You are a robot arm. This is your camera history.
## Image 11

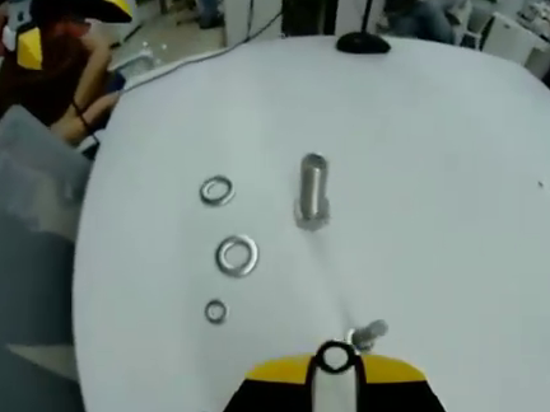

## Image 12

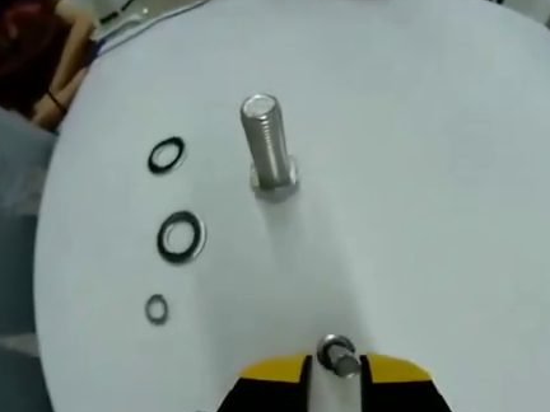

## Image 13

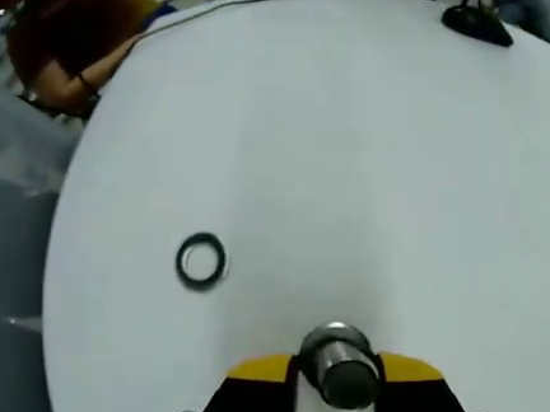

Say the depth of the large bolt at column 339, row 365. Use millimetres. 67
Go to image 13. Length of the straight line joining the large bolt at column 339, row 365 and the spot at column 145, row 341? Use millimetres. 130
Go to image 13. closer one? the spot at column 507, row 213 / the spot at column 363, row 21 spot at column 507, row 213
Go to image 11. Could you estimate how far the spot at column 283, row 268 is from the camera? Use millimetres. 208
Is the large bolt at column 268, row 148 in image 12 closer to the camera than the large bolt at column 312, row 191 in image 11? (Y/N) Y
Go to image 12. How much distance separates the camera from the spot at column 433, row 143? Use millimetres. 177
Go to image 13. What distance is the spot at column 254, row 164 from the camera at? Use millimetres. 177
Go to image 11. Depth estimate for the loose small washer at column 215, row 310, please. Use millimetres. 192
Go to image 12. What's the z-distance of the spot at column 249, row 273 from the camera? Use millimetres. 152
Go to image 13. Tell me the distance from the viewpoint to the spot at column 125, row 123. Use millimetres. 225
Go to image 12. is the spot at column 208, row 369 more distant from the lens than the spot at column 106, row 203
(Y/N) N
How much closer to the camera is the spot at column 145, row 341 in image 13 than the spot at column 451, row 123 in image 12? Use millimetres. 44
